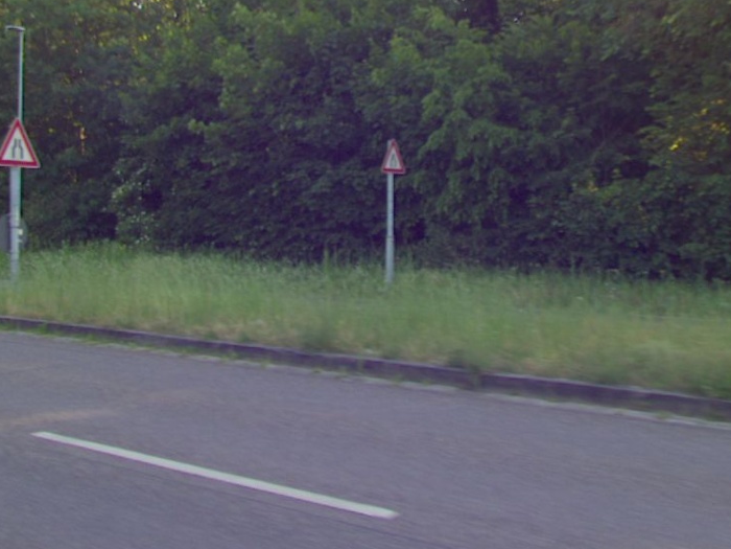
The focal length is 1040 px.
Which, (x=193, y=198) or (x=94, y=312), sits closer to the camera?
(x=94, y=312)

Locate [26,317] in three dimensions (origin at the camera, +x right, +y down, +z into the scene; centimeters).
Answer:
(-442, 55, 1343)

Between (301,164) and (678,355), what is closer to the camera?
(678,355)

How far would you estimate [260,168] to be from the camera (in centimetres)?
3148

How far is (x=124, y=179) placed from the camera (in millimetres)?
38421

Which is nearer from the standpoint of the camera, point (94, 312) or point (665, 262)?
point (94, 312)

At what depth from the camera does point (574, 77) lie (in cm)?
2913

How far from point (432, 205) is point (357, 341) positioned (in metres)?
17.2

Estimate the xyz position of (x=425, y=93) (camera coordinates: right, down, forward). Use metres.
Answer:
(1.53, -4.56, 26.85)

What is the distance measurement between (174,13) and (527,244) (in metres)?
25.7

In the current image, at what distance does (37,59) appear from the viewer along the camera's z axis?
42.6 m

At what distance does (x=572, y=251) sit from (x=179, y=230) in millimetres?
15745

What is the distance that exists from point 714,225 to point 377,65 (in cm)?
958

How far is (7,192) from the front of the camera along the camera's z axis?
3822 cm

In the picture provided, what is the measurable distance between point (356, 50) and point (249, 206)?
19.3 ft

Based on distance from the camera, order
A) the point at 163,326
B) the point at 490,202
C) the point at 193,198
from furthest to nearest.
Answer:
1. the point at 193,198
2. the point at 490,202
3. the point at 163,326

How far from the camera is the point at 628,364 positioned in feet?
28.5

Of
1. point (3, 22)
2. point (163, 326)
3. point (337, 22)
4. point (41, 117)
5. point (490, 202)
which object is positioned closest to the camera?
point (163, 326)

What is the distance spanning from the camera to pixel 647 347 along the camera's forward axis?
920 cm

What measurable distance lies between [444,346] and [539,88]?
63.7 feet

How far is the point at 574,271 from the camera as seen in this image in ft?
84.9

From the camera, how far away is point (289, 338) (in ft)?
35.7

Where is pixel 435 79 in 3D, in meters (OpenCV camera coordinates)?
(1.77, -4.77, 26.14)
